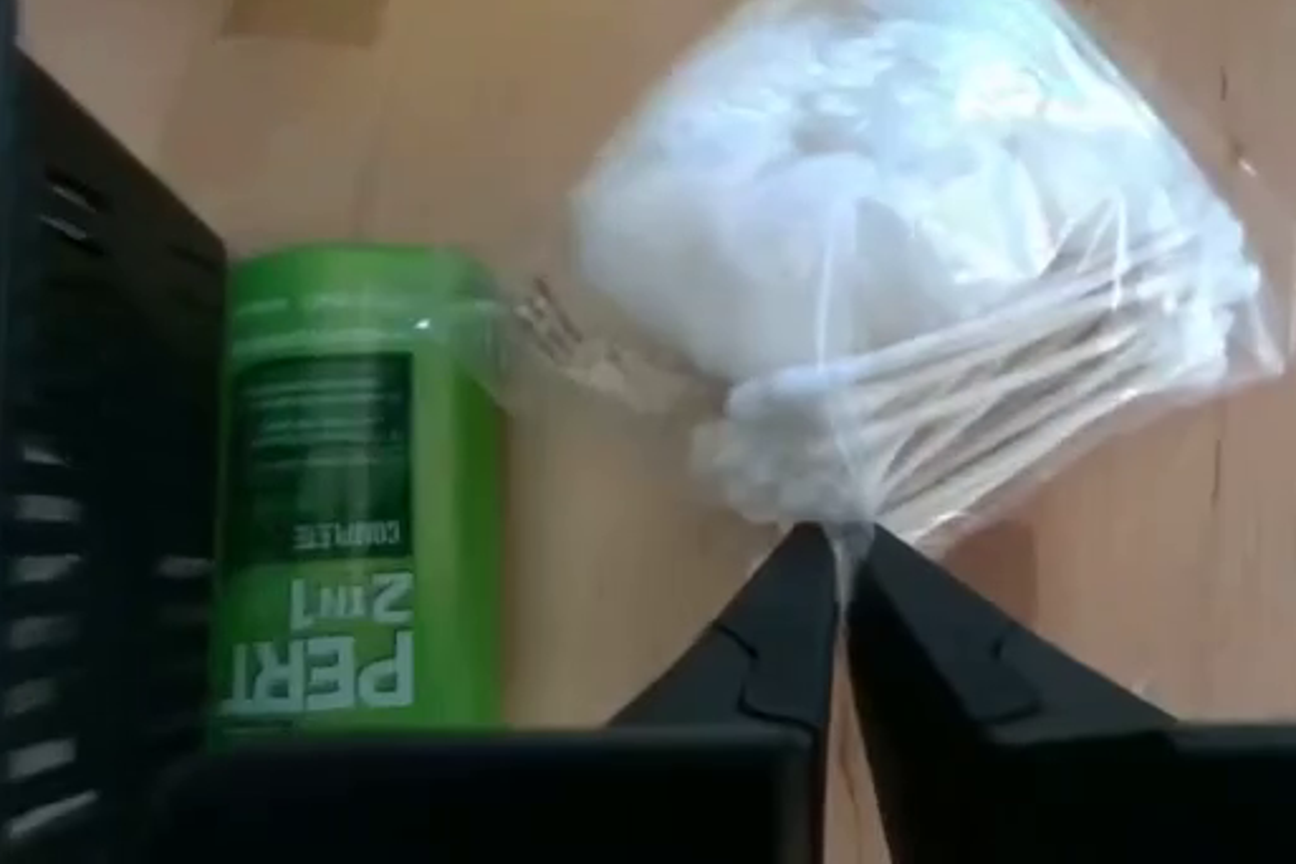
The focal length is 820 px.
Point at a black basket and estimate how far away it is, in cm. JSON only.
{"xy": [46, 463], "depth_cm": 9.1}
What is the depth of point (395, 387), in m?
0.115
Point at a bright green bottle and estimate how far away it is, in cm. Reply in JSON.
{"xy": [362, 562], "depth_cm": 10.9}
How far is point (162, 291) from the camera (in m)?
0.115
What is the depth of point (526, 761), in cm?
3.4
